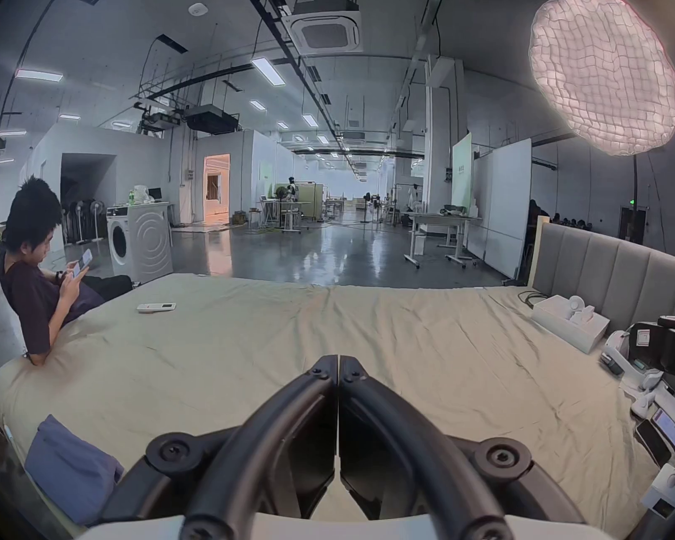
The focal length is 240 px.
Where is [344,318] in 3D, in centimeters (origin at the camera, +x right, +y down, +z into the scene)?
(2.2, 15.7, 76.6)

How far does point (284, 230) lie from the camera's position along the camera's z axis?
5.81 m

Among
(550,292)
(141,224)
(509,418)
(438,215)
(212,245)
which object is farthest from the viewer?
(212,245)

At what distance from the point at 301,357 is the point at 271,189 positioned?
7.36m

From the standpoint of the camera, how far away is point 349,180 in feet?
22.59

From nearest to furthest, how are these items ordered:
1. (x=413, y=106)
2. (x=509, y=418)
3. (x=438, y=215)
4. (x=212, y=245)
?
(x=509, y=418) → (x=438, y=215) → (x=212, y=245) → (x=413, y=106)

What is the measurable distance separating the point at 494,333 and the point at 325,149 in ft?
24.02

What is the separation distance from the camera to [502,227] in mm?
2744

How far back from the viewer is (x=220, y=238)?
4.89 m

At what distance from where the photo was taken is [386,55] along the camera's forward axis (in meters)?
4.39

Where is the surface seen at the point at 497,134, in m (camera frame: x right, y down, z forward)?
(4.619, -3.870, 5.054)

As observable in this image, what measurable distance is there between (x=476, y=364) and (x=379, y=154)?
23.838 ft

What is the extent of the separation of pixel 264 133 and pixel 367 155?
11.825 ft

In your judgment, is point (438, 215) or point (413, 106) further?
point (413, 106)

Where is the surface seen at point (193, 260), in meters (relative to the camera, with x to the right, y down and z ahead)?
(-2.202, -0.112, 3.226)

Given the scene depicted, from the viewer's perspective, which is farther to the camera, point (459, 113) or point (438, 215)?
point (459, 113)

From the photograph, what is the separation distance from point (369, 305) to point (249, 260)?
2902 millimetres

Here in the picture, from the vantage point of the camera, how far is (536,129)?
15.383 ft

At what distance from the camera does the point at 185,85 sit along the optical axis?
366.6cm

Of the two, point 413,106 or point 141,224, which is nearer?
point 141,224

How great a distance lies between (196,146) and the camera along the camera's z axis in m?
6.18

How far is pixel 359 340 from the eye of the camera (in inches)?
25.13

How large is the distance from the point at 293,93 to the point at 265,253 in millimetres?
5328
